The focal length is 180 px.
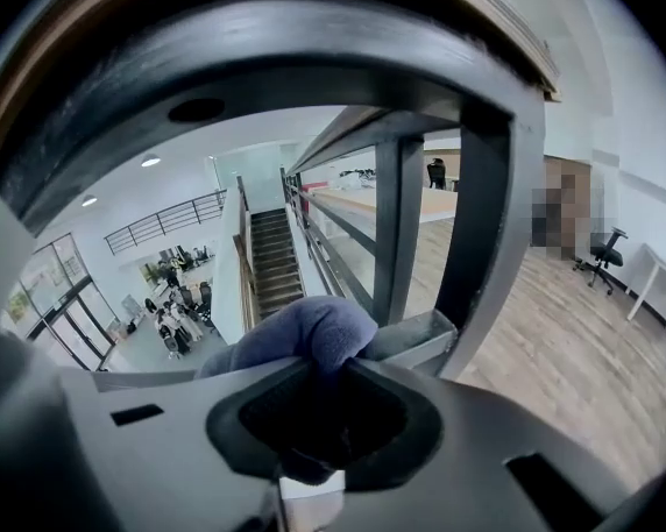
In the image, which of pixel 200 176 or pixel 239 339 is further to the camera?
pixel 200 176

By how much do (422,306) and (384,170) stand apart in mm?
1305

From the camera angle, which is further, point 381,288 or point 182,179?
point 182,179

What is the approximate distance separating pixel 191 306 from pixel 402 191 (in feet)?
22.740

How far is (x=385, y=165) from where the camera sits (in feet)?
0.721

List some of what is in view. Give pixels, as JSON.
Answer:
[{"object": "bunched blue cloth", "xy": [306, 332]}]

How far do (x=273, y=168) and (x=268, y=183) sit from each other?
0.666 metres

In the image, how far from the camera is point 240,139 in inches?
175.96

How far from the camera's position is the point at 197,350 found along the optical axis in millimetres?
3968

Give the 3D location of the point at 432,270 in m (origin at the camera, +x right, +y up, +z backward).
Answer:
(1.014, -0.044, -1.665)

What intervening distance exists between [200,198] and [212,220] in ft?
2.851

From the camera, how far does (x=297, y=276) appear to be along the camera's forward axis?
15.327 ft

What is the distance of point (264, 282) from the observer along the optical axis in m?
4.519

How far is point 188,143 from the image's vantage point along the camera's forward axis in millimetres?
3908

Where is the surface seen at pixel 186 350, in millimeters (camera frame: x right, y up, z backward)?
(-4233, -2474, -3856)

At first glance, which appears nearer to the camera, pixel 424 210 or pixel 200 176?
pixel 424 210

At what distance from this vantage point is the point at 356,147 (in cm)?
29.8

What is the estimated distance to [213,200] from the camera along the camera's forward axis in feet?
16.914
